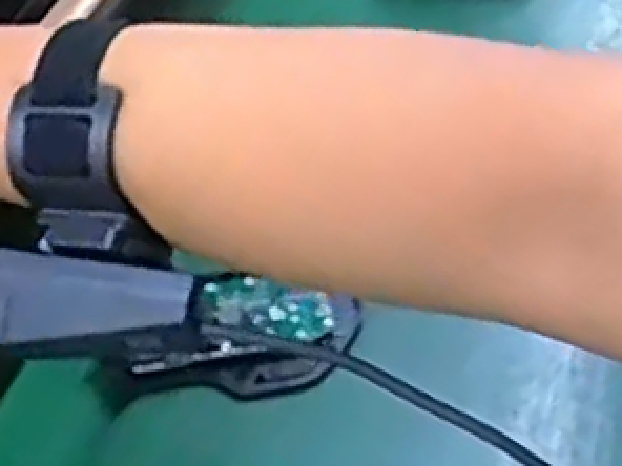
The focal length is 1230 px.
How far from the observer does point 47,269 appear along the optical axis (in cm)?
39.1

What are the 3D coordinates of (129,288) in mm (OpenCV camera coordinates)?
(-56, 17, 388)

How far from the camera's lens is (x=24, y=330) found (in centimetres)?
38.9

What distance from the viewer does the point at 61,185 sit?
386mm

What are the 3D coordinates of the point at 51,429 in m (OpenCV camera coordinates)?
(-0.107, 0.081, 0.520)

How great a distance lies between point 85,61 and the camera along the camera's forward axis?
1.316 feet

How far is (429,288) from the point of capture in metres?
0.370

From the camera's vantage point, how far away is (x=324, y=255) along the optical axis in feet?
1.241

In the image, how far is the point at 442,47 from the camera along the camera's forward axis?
0.356 meters

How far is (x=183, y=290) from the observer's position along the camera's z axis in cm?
38.7

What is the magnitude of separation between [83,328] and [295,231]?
73 millimetres

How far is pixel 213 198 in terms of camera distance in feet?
1.249

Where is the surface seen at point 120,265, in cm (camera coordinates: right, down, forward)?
(-5.9, 1.0, 39.1)
